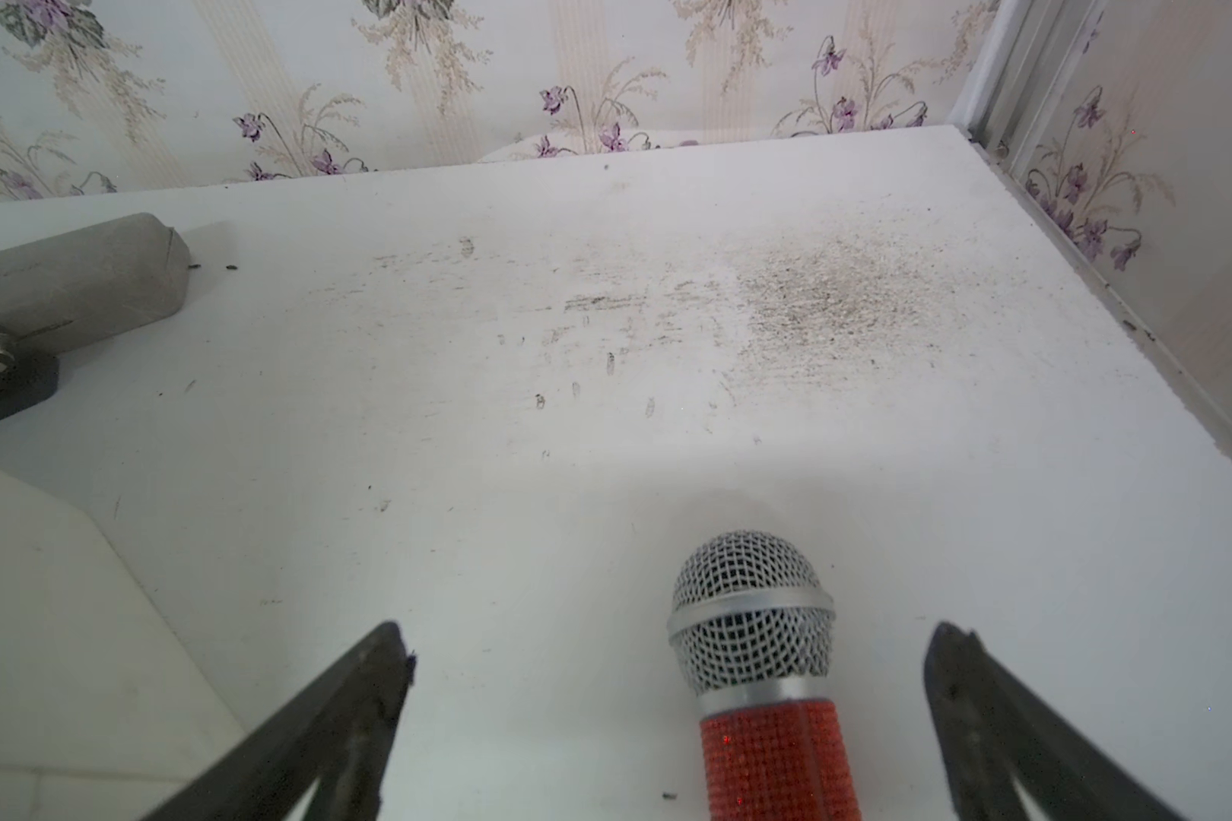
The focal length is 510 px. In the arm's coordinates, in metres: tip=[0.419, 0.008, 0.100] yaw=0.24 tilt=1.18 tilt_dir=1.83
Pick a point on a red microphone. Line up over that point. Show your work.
Red microphone: pixel (779, 762)
Spot straight below the gripper: (674, 733)
Offset right in the picture ≈ 0.027 m
Offset up in the picture ≈ -0.010 m
Picture right, in the arm's axes = (cos(yaw), sin(yaw)) = (cos(0.24), sin(0.24)) = (0.971, 0.238)
Picture up, in the arm's axes = (-sin(yaw), cos(yaw)) = (-0.238, 0.971)
Move = offset right × picture right + offset up × picture up = 0.027 × (0.971, 0.238) + (-0.010) × (-0.238, 0.971) = (0.029, -0.003) m
New position = tip + move = (0.419, 0.008) + (0.029, -0.003) = (0.448, 0.005) m
Distance to move = √(0.029² + (-0.003)²) = 0.029 m
Already lined up (within 0.02 m)? 0.029 ≥ 0.02, so no
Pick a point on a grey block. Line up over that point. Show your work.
Grey block: pixel (56, 272)
Spot straight below the gripper: (674, 733)
Offset right in the picture ≈ -0.328 m
Offset up in the picture ≈ 0.187 m
Picture right, in the arm's axes = (cos(yaw), sin(yaw)) = (cos(0.24), sin(0.24)) = (0.971, 0.238)
Picture up, in the arm's axes = (-sin(yaw), cos(yaw)) = (-0.238, 0.971)
Move = offset right × picture right + offset up × picture up = -0.328 × (0.971, 0.238) + 0.187 × (-0.238, 0.971) = (-0.363, 0.104) m
New position = tip + move = (0.419, 0.008) + (-0.363, 0.104) = (0.056, 0.112) m
Distance to move = √((-0.363)² + 0.104²) = 0.378 m
Already lined up (within 0.02 m)? 0.378 ≥ 0.02, so no
